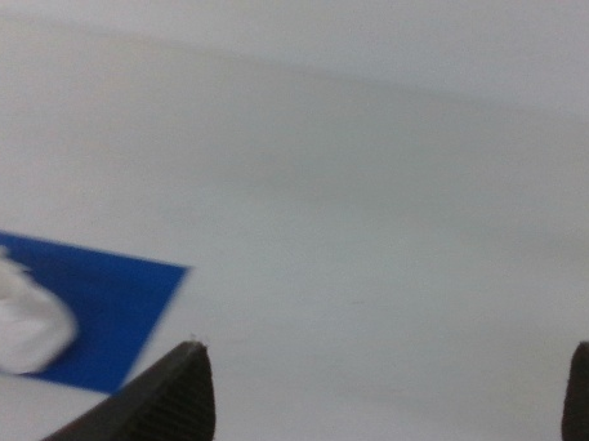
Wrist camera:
Straight-line distance, gripper fingertips to the white sneaker? A rough figure will do. Write numbers in words. twenty-eight centimetres
